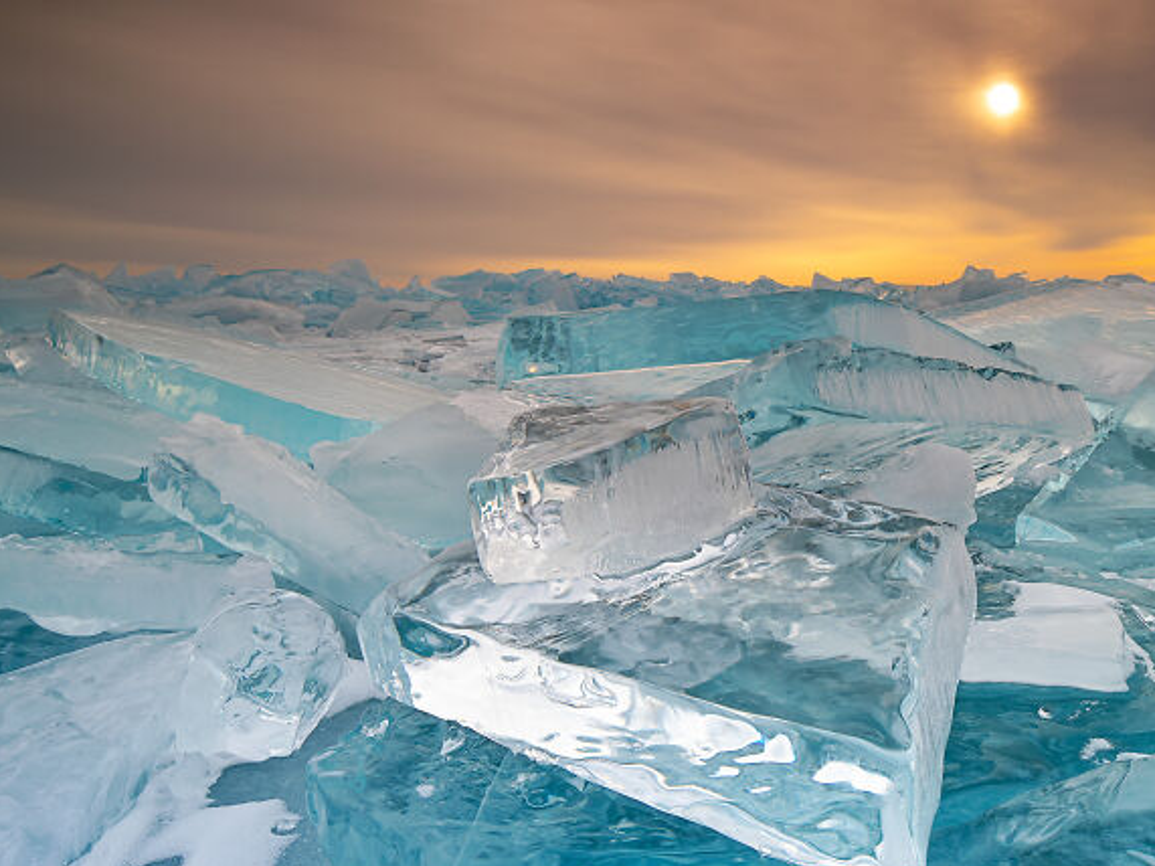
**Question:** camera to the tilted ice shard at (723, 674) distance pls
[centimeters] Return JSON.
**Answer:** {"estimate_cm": 167.0}

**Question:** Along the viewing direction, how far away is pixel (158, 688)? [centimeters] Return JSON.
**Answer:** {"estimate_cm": 213.9}

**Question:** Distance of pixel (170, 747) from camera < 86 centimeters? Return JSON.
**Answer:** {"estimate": false}

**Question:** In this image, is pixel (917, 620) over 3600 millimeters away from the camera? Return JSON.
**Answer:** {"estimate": false}

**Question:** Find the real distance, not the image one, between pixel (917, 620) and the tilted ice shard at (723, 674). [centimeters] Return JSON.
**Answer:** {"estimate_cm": 31.8}

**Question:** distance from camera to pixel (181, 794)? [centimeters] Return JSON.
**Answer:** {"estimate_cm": 209.4}

